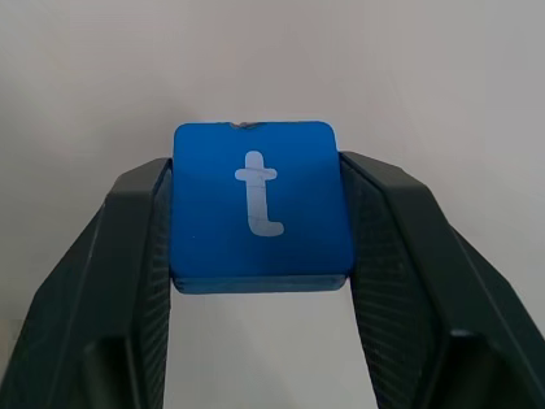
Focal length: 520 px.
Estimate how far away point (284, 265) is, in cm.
8.5
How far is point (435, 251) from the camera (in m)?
0.064
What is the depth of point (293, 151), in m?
0.099
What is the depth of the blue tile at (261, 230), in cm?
9.9
